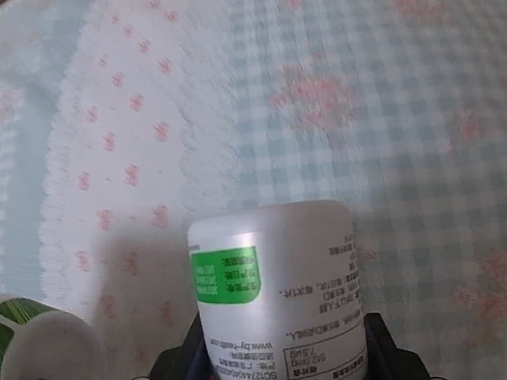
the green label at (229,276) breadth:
1.3 cm
